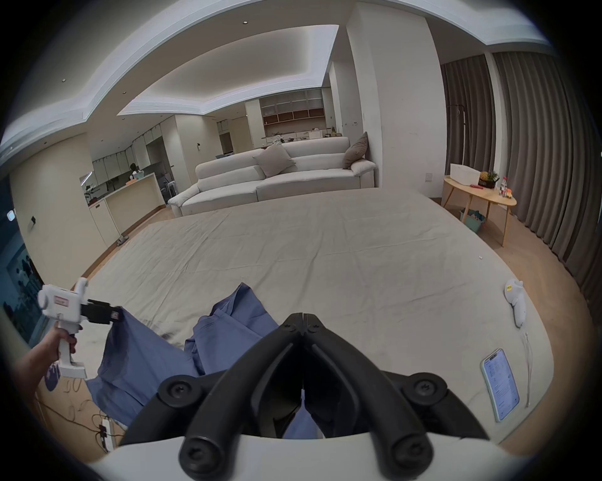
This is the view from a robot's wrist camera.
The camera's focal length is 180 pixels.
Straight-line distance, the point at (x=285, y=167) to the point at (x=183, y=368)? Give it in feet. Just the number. 7.6
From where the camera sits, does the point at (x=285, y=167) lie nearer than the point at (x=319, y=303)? no
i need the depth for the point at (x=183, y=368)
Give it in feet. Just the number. 0.8
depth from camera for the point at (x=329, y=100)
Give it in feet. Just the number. 14.1
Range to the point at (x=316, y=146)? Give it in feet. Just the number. 7.1
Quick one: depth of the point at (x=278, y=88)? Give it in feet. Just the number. 12.9
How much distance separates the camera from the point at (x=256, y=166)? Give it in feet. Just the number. 7.5
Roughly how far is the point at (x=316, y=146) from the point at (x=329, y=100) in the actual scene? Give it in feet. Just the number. 12.2
